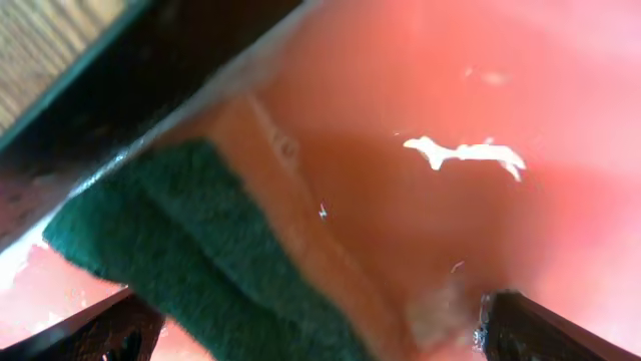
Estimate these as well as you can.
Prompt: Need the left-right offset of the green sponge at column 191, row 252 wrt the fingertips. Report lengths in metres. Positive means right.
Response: -0.029

